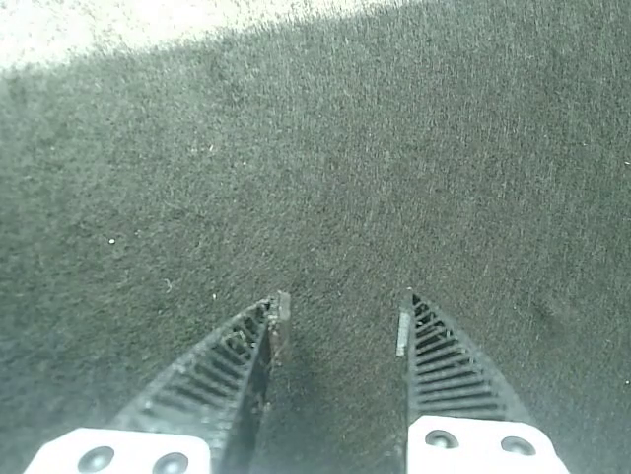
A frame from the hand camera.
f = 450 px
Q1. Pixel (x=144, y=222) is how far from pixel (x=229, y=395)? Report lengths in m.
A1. ~0.072m

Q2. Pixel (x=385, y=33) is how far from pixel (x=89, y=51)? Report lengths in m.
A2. ~0.103m

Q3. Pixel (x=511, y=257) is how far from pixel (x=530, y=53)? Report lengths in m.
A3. ~0.084m

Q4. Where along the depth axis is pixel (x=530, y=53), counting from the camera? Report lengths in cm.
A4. ~18.3cm

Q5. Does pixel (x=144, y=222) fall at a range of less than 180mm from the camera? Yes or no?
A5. Yes

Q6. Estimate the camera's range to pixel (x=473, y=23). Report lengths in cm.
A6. ~17.8cm

